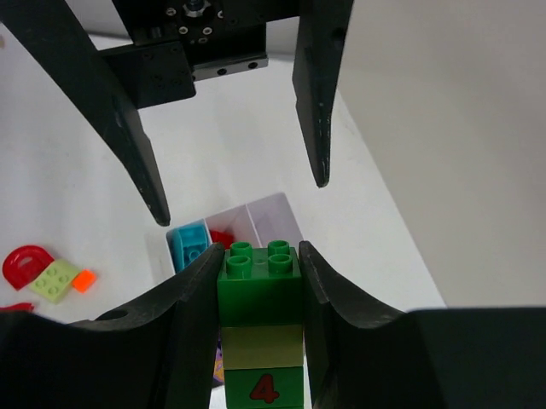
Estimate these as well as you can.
The square green brick at (274, 387), when compared with the lime-green brick at (52, 285) in the photo, sits on the right.
versus the lime-green brick at (52, 285), the square green brick at (274, 387) in camera depth: closer
